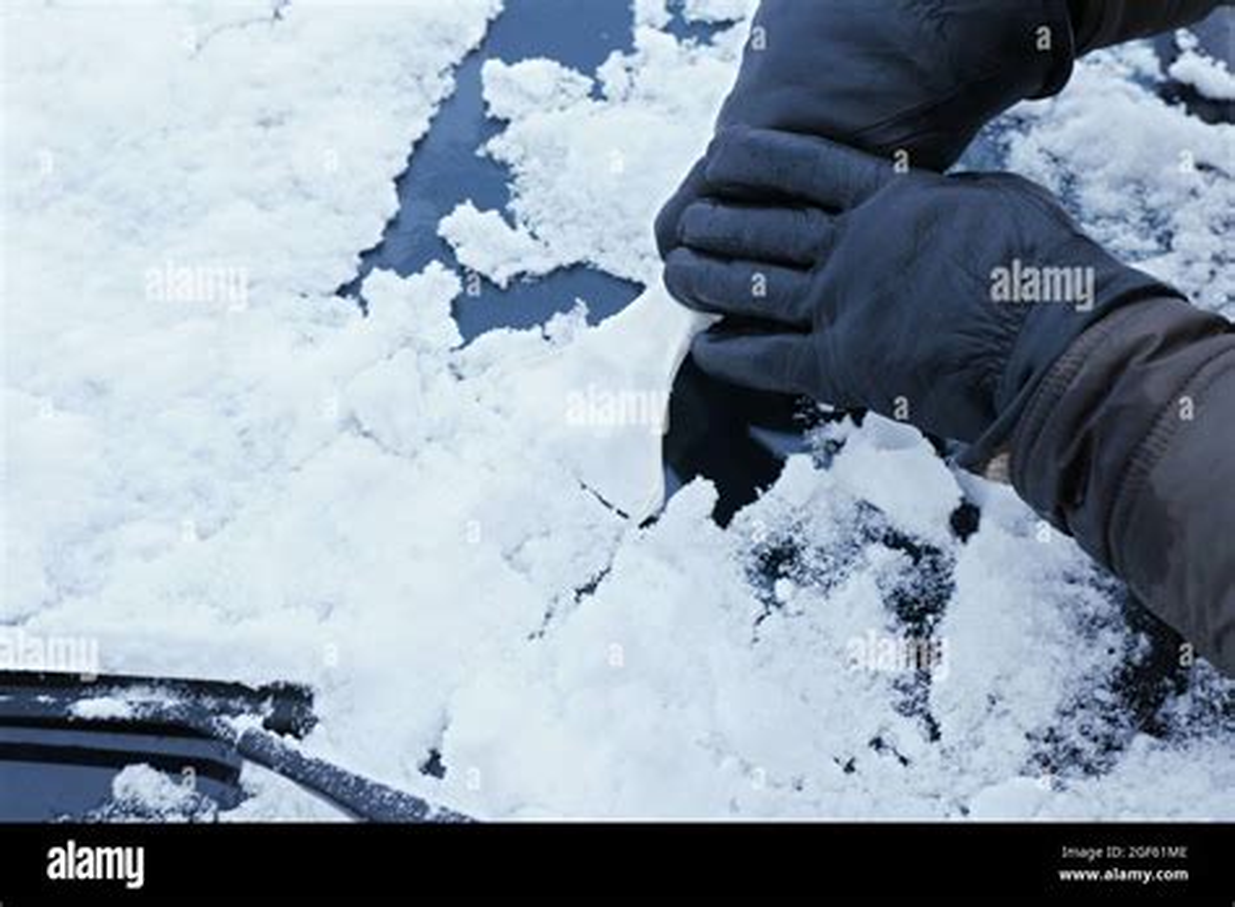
the black glove at pixel (889, 285) camera distance (mm): 774
